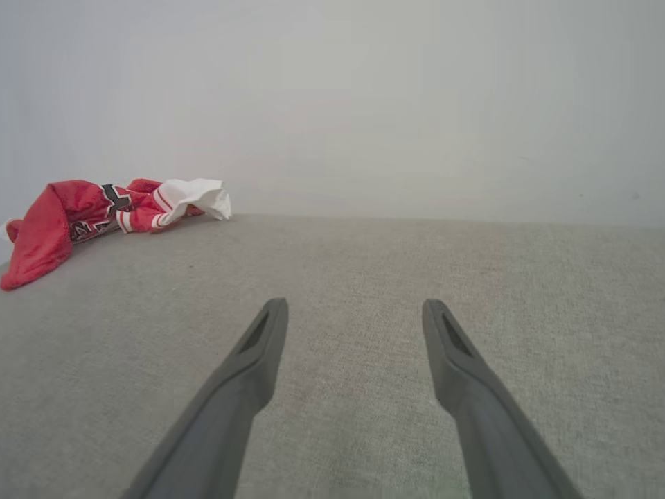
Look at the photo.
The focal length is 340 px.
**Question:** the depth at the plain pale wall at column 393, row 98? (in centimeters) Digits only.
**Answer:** 48.3

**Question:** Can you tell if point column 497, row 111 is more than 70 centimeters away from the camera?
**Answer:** no

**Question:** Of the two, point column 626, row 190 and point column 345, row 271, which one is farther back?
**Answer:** point column 626, row 190

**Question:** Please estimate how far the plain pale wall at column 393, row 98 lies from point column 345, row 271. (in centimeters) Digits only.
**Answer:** 31.9

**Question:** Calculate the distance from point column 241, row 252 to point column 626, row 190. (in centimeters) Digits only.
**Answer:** 48.8

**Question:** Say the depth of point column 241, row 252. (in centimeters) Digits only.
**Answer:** 34.1

